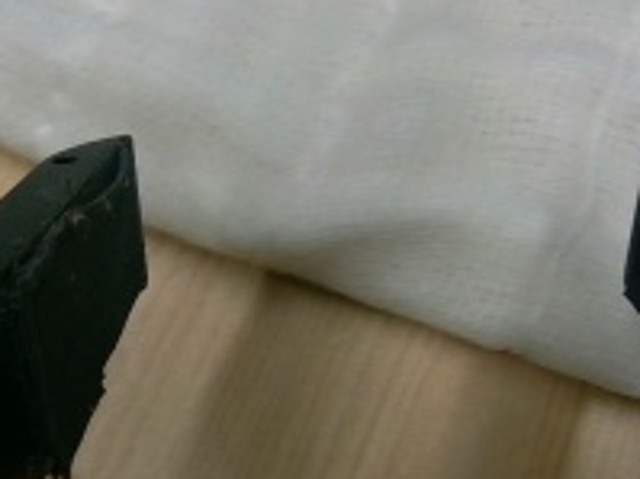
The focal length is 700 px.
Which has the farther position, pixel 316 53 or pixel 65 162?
pixel 316 53

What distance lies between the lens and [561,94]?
0.408ft

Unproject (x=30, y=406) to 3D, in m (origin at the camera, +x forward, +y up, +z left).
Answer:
(0.072, -0.017, 0.029)

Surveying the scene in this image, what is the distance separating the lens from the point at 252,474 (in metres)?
0.116

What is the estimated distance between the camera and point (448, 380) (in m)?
0.119

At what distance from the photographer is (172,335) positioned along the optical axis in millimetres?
124

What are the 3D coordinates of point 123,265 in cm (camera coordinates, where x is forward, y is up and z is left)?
(9.2, -0.3, 2.5)

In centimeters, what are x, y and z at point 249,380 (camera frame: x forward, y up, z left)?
(12.1, -2.4, 1.2)

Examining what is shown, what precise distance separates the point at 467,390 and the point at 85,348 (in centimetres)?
6.5

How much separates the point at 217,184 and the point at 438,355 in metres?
0.050

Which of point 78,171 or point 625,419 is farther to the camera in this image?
point 625,419

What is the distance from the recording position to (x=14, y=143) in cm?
13.6

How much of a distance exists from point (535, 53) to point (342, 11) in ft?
0.129

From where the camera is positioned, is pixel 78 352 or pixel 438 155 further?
pixel 438 155

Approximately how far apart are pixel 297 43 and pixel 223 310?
5.4 cm

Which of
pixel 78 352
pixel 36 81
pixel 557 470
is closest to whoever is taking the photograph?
pixel 78 352

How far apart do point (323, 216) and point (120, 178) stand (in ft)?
0.132

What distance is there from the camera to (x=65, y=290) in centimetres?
7.7

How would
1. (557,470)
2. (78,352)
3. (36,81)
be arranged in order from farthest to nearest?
(36,81)
(557,470)
(78,352)

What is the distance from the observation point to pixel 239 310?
4.93 inches

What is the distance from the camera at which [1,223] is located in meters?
0.076

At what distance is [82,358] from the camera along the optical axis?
0.080 m

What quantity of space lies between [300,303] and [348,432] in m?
0.023
